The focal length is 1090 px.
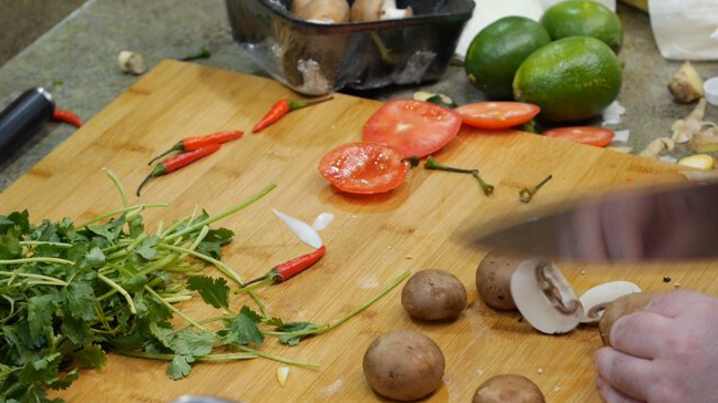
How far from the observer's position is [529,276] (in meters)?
1.71

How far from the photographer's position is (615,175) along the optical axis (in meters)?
2.04

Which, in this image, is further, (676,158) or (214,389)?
(676,158)

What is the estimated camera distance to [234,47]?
2.74 m

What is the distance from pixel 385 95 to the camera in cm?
247

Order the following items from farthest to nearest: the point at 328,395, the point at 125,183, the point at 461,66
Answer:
the point at 461,66 > the point at 125,183 > the point at 328,395

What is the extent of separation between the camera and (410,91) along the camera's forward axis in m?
2.48

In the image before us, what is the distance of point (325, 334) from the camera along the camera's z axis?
1.76 m

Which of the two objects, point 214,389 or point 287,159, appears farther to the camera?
point 287,159

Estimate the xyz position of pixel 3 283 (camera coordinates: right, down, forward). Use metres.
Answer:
(-0.55, 0.13, 1.69)

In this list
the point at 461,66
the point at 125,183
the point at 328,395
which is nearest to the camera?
the point at 328,395

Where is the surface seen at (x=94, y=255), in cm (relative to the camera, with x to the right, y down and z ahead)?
(-42, 8, 173)

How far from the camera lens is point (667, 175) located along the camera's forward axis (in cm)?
203

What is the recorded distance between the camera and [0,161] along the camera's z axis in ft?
7.51

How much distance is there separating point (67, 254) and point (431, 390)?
2.04ft

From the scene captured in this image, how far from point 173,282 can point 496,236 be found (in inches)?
22.6

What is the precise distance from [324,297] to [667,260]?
22.1 inches

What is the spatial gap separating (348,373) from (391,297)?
0.19 metres

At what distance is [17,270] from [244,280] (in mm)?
378

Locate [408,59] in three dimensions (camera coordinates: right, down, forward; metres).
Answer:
(0.11, -0.31, 2.40)

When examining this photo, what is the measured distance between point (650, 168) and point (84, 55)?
4.74 ft

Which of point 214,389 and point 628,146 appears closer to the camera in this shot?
point 214,389

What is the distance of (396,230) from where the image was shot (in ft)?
6.45
